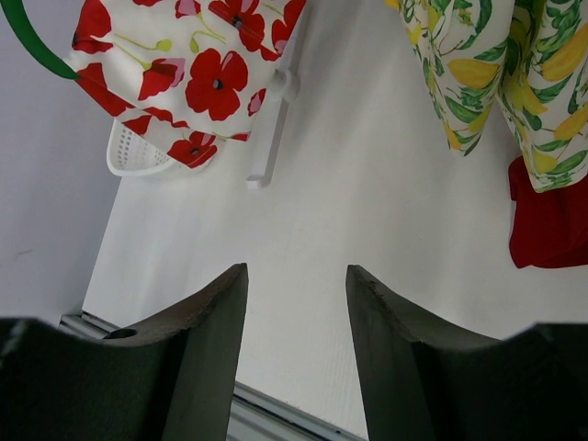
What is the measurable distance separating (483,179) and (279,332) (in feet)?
1.081

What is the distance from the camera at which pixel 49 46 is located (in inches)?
28.78

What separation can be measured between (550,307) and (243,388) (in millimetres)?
403

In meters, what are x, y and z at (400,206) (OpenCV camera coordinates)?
(0.148, -0.013, 0.463)

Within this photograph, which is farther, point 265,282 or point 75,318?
point 75,318

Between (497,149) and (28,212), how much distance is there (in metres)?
0.831

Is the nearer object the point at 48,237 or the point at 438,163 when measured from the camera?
the point at 438,163

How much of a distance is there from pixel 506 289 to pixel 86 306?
2.561 ft

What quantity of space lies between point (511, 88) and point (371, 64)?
0.373 meters

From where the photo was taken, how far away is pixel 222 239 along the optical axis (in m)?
0.601

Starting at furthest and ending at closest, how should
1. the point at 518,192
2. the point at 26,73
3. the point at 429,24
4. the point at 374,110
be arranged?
the point at 26,73
the point at 374,110
the point at 518,192
the point at 429,24

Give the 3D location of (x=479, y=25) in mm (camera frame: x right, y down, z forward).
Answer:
(80, -78, 146)

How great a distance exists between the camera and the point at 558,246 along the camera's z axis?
35.8 centimetres

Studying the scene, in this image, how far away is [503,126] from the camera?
426mm

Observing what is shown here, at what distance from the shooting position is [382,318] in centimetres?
9.5

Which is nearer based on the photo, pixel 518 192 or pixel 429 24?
pixel 429 24

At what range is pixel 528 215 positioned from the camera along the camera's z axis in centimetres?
37.1

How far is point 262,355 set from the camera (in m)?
0.516

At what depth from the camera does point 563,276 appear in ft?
1.187

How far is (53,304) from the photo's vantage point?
31.50 inches

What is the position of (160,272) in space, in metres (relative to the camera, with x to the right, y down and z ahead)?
(-0.229, 0.103, 0.673)

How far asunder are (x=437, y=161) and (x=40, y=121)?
74.2cm

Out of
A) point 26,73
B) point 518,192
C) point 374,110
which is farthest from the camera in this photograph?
point 26,73
